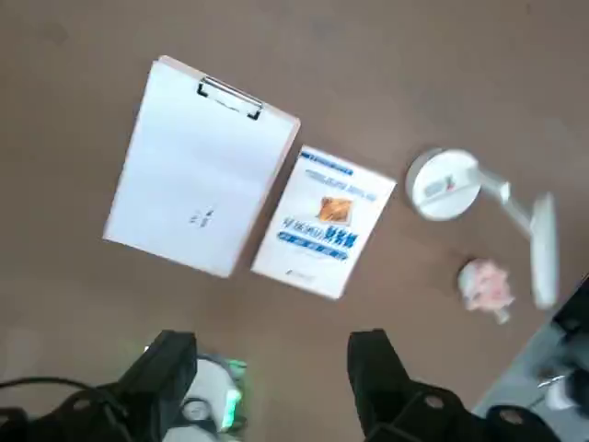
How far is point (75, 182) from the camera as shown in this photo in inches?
22.01

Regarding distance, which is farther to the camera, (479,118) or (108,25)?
(479,118)

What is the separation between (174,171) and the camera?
0.564 m

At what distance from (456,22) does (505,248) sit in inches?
16.50

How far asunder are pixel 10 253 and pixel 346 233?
57.1 centimetres

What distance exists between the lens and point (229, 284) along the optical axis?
2.169 ft

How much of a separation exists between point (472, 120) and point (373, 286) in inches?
13.53

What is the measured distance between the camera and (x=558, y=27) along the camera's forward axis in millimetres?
537

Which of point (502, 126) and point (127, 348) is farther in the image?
point (127, 348)

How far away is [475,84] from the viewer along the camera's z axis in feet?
1.833

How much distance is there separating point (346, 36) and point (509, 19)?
24.7 cm

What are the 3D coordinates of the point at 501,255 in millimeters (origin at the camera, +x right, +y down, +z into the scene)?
(400, 60, 695)

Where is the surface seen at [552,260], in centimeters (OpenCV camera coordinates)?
(24.8, 3.4, 34.3)

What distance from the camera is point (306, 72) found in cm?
52.8

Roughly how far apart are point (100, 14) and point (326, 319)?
0.621m

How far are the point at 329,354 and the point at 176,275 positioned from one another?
35.8cm

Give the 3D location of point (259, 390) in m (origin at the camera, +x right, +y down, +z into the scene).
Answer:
(-0.082, 0.363, 0.775)

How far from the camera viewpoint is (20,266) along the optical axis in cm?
60.5

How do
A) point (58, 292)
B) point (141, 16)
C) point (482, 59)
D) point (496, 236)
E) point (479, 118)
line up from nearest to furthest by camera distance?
point (141, 16) → point (482, 59) → point (479, 118) → point (58, 292) → point (496, 236)

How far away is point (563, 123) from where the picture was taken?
0.599m

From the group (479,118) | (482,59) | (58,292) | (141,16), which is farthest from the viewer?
(58,292)

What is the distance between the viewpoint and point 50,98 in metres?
0.508

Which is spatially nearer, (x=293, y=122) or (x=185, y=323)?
(x=293, y=122)
